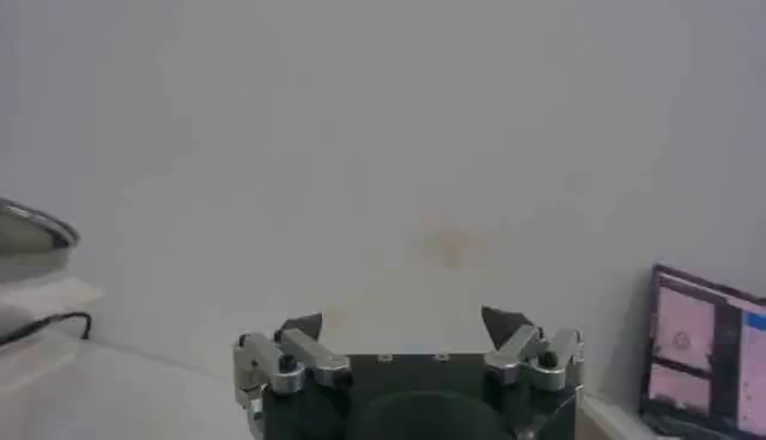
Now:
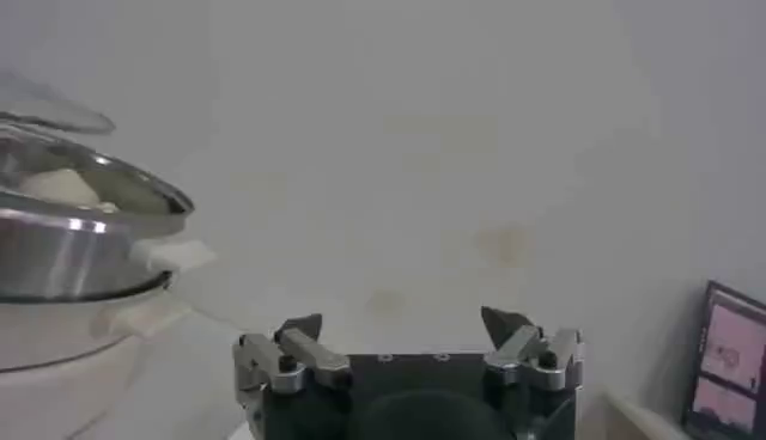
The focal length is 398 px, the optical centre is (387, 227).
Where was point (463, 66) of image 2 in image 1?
[384, 67]
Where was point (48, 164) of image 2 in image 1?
out of view
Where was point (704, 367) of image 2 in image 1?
[656, 353]
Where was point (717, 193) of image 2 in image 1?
[652, 175]
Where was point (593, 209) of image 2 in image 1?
[531, 203]
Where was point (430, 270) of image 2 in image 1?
[370, 282]
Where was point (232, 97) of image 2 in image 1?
[143, 118]
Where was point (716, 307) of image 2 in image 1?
[663, 290]
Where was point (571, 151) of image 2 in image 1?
[503, 145]
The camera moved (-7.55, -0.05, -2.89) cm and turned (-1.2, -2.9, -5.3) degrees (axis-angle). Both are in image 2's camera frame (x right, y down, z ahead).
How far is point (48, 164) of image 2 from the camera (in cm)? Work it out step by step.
In image 1: out of view, so can't triangulate
Depth by eye ≈ 47.2 cm
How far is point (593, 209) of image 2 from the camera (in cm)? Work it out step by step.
In image 1: (531, 203)
Lens distortion: small
Corrected for the turn = (531, 203) rotated by (1.2, 2.9, 5.3) degrees = (556, 209)
Parallax in x = 556 − 593 = -37 px
Pixels from centre = 556 − 387 = 169 px
Depth = (focal length × move right − pixels from centre × move ahead) / parallax = (398 × (-7.55) − 169 × (-2.89)) / (-37) = (-3004.9 − (-488.41)) / (-37) = -2516.49 / (-37) = 68.0 cm
